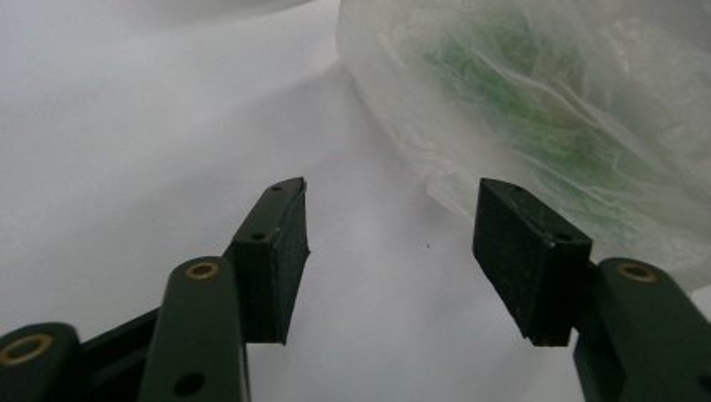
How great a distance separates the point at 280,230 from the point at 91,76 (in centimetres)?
13.2

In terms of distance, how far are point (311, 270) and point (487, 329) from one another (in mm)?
88

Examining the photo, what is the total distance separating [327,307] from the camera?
0.149 metres

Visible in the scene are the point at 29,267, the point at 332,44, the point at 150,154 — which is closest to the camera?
the point at 29,267

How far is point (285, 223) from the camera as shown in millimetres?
84

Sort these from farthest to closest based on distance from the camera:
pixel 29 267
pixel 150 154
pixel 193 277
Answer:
pixel 150 154 > pixel 29 267 > pixel 193 277

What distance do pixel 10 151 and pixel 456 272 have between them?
0.611ft

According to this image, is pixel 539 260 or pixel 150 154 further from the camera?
pixel 150 154

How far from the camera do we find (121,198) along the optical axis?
5.38 inches

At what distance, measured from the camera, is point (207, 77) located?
17.1 cm

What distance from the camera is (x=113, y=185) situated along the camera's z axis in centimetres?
13.7

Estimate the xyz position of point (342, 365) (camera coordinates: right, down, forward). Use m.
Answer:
(-0.005, 0.065, 0.142)

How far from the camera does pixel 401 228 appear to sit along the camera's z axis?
6.89 inches

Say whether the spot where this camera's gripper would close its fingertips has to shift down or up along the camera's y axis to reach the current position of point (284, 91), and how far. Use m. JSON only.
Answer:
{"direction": "up", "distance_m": 0.057}

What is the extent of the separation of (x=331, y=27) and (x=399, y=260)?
141 mm

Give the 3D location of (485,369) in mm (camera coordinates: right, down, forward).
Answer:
(58, 76, 163)

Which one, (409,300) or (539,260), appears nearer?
(539,260)

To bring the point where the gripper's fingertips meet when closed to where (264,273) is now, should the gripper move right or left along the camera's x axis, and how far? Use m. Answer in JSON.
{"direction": "left", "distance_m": 0.029}

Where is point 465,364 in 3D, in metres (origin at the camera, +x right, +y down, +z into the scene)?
(0.048, 0.072, 0.160)

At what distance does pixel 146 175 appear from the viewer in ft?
0.471

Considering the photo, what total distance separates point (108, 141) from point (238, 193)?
5.4 centimetres

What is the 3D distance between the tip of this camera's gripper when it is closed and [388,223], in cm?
6.3

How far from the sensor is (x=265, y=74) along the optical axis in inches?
7.22

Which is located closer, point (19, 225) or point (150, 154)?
point (19, 225)

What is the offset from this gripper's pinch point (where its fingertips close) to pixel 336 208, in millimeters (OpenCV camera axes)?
(-19, 1, 56)

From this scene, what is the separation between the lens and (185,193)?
0.146 m

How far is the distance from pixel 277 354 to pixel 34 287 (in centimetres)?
8.2
